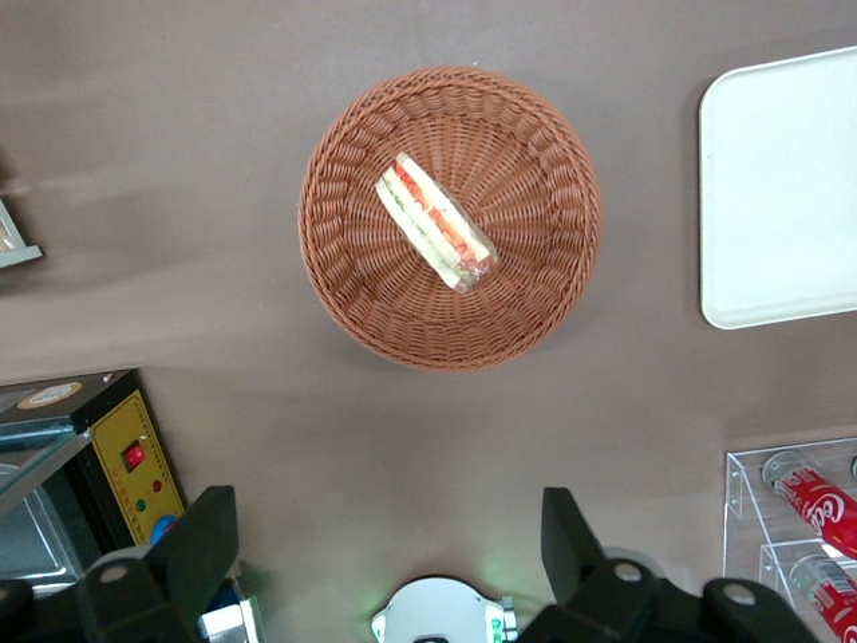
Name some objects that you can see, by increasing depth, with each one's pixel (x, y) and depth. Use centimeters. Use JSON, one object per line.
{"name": "wrapped sandwich", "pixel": [430, 219], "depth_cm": 46.5}
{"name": "white tray", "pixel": [778, 141], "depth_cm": 51.6}
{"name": "brown wicker basket", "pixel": [522, 173], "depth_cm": 52.1}
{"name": "red soda bottle", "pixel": [829, 511], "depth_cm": 54.2}

